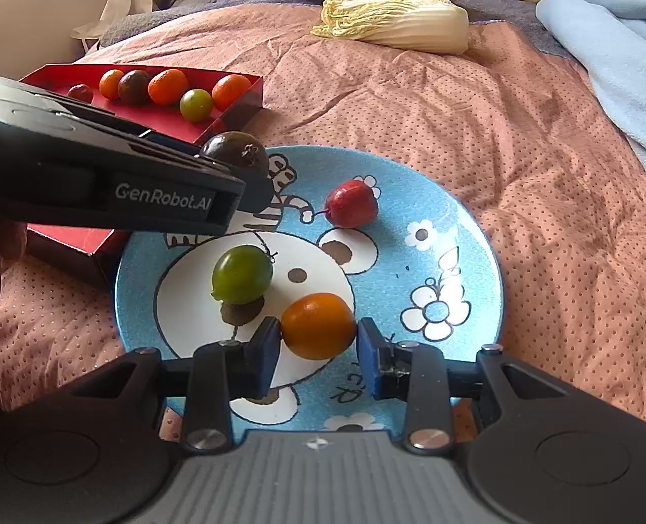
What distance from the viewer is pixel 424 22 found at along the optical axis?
0.38 meters

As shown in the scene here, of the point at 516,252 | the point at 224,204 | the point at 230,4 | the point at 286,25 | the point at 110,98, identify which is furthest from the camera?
the point at 230,4

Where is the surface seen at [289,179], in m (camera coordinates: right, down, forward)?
(-0.023, -0.057, 0.258)

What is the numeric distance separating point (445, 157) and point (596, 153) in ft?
0.64

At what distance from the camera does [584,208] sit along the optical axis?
252mm

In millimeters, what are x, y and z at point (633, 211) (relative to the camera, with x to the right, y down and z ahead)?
(279, -39, 253)

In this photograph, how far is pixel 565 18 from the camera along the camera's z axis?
0.41 m

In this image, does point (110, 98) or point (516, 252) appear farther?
point (110, 98)

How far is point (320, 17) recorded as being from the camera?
1.602 feet

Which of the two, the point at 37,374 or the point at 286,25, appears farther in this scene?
the point at 286,25

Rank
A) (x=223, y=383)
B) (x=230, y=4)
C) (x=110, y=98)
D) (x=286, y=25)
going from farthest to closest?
(x=230, y=4) > (x=286, y=25) > (x=110, y=98) > (x=223, y=383)

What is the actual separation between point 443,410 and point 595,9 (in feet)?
2.09

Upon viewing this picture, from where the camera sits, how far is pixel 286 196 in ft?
0.84

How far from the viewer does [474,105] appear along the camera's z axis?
1.058ft

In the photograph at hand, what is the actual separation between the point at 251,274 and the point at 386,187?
114mm

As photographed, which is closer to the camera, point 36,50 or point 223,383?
point 223,383

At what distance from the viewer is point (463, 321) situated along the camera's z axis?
18.6 cm

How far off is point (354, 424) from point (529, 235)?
0.16m

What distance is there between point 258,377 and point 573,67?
62.7 cm

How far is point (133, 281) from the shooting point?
181 mm

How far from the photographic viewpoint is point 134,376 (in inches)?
2.95

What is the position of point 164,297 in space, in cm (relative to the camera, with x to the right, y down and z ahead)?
(-8.6, 2.0, 19.4)

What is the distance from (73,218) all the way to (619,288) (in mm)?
277
